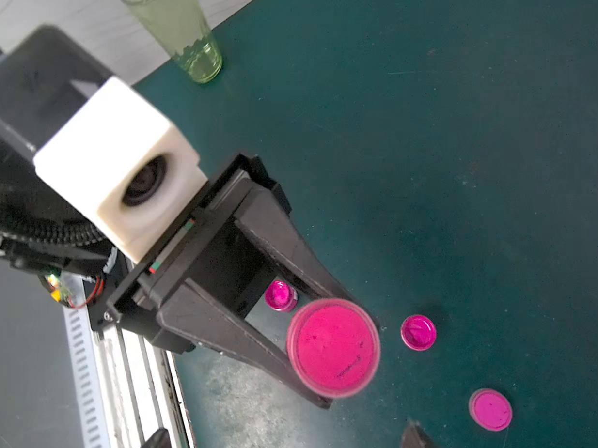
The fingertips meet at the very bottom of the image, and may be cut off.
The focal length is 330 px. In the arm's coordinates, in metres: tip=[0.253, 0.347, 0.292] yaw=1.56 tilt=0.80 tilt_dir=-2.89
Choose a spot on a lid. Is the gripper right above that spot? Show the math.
Lid: pixel (333, 346)
Where the gripper would land: (347, 390)
Error right in the image ≈ 0.014 m (measured in the arm's xy plane; from this camera angle, the point appears left of the landing spot)
Error up in the image ≈ 0.028 m
Image right, in the arm's axes = (cos(yaw), sin(yaw)) = (cos(1.56), sin(1.56)) = (0.011, 1.000)
Image up, in the arm's axes = (-sin(yaw), cos(yaw)) = (-1.000, 0.011)
Move = error right * image right + error up * image up = 0.014 * (0.011, 1.000) + 0.028 * (-1.000, 0.011) = (-0.028, 0.014) m
Goal = tip + move = (0.253, 0.347) + (-0.028, 0.014) = (0.225, 0.361) m
Length of the move = sqrt((-0.028)^2 + 0.014^2) = 0.031 m
Lined up (within 0.02 m)? 0.031 >= 0.02, so no
